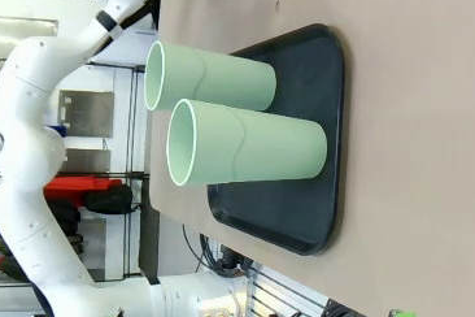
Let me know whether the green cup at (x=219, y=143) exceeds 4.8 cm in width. Yes.
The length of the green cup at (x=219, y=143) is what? 17.2 cm.
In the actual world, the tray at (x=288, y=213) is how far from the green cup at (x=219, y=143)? 17.6 cm.
